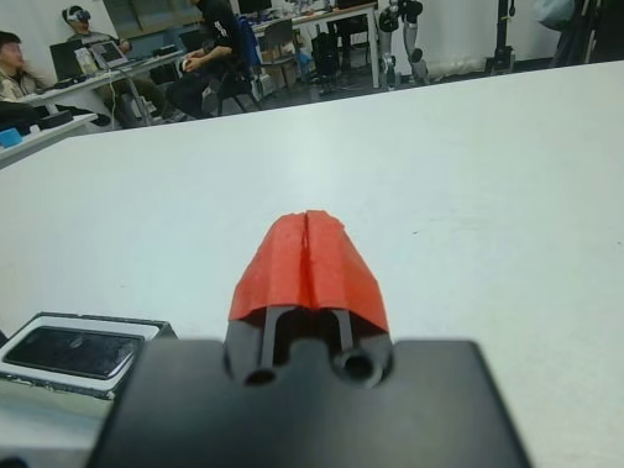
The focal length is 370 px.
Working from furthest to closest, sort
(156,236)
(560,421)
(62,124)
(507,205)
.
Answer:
(62,124) > (156,236) > (507,205) > (560,421)

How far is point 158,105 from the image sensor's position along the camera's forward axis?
2.866m

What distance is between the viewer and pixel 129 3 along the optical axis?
10.205 feet

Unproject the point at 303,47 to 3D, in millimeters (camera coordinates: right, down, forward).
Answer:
(-73, -1529, 3117)

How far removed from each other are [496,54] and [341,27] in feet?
4.299

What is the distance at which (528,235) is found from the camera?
0.783 ft

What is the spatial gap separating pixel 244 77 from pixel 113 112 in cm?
106.7

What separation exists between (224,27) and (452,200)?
248.3 centimetres

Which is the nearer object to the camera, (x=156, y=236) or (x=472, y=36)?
(x=156, y=236)

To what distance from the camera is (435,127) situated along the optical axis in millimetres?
450

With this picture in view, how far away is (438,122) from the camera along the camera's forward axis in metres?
0.461

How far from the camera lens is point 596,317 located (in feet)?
0.563

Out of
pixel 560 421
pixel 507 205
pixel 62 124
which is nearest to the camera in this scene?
pixel 560 421

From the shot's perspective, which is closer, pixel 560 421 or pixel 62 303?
pixel 560 421

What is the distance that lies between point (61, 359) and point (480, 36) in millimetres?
2769

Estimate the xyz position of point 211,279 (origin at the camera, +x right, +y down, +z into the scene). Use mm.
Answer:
(-73, 33, 265)

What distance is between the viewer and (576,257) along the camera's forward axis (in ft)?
0.692

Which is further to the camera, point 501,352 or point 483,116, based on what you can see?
point 483,116

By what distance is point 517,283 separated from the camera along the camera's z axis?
20.2cm

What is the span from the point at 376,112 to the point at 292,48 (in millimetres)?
2767

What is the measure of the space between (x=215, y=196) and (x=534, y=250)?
30.2cm

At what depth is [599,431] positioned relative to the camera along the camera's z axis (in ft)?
0.416

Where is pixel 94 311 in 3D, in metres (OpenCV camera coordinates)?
(-0.155, 0.056, 0.257)
